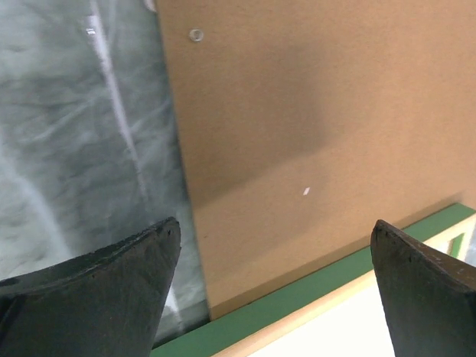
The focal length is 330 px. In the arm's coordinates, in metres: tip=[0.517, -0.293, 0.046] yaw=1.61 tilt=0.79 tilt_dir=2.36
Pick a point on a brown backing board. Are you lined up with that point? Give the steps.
Brown backing board: pixel (370, 102)
Going straight down, the gripper lands at: (245, 204)
Error right in the picture ≈ 0.081 m
Error up in the picture ≈ 0.045 m
Picture right, in the arm's axes = (cos(yaw), sin(yaw)) = (cos(1.61), sin(1.61)) = (-0.039, 0.999)
Picture up, in the arm's axes = (-sin(yaw), cos(yaw)) = (-0.999, -0.039)
Move = error right × picture right + error up × picture up = 0.081 × (-0.039, 0.999) + 0.045 × (-0.999, -0.039) = (-0.048, 0.079) m
New position = tip + move = (0.517, -0.293) + (-0.048, 0.079) = (0.469, -0.214) m
Length of the move = √((-0.048)² + 0.079²) = 0.092 m
Lined up (within 0.02 m)? 0.092 ≥ 0.02, so no
